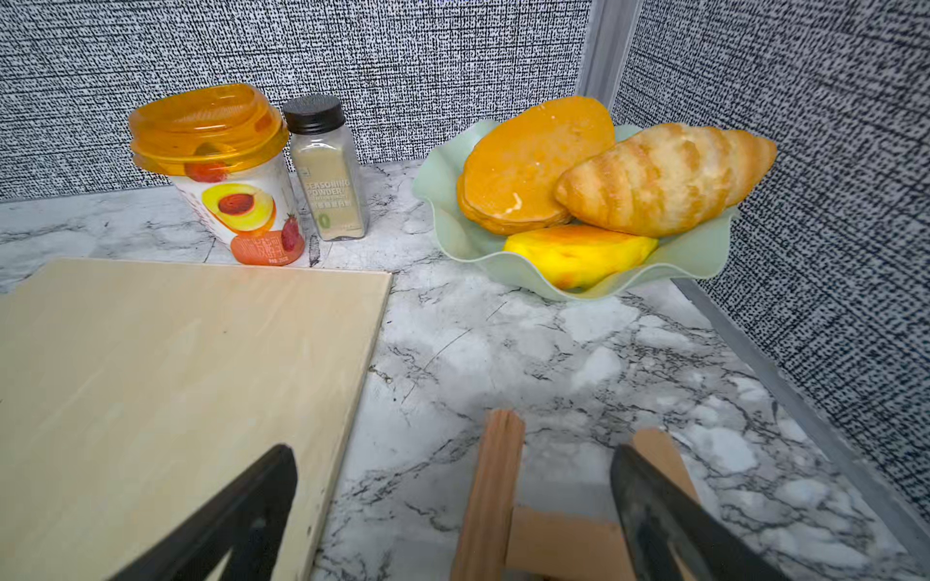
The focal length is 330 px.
Question: What's the straight-line gap from fingertip to the wooden easel, in m? Leave out the unit.
Answer: 0.072

